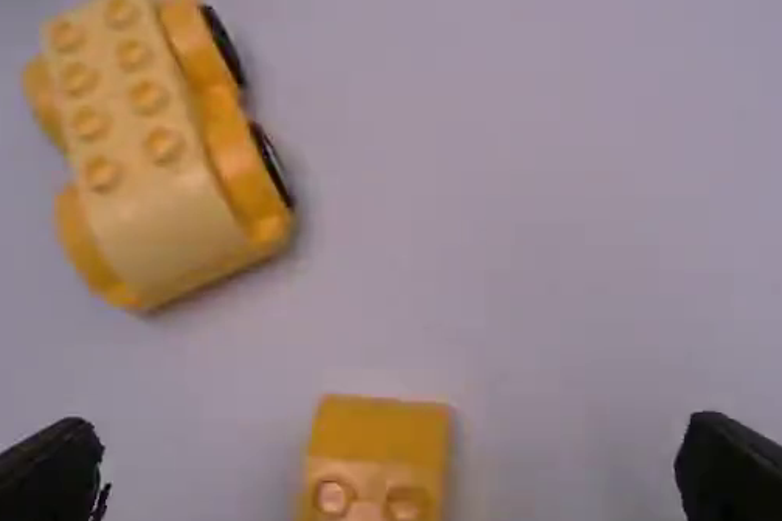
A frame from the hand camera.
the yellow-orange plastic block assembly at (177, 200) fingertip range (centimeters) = 8.5
